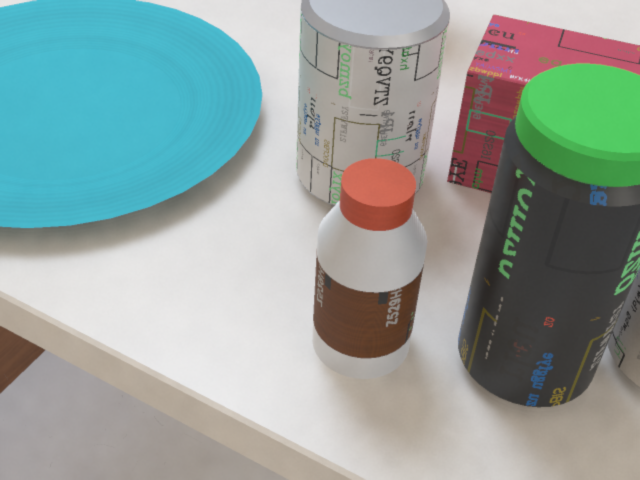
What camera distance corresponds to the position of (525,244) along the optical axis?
13.02 inches

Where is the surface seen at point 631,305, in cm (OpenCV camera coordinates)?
(13.7, 2.9, 38.7)

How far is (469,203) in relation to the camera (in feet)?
1.618

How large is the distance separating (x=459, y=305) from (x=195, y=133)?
7.36 inches

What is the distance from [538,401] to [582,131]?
0.135m

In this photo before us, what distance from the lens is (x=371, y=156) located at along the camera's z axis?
1.484 feet

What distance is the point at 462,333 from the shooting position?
0.400m

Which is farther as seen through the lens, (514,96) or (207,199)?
(207,199)

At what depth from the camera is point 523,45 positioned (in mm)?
473

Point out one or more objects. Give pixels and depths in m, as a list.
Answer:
- jar [557,237]: 0.320 m
- can [366,86]: 0.423 m

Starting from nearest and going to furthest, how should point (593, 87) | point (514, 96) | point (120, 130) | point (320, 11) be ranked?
1. point (593, 87)
2. point (320, 11)
3. point (514, 96)
4. point (120, 130)

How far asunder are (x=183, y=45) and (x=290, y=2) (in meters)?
0.108

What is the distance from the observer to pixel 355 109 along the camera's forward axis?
433 millimetres

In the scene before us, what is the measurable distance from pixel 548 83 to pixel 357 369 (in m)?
0.153

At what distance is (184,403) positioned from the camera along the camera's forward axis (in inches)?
15.77

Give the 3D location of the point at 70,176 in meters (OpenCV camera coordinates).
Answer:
(-0.139, -0.035, 0.490)

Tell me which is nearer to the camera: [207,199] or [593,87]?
[593,87]

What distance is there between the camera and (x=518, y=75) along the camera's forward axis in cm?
45.1
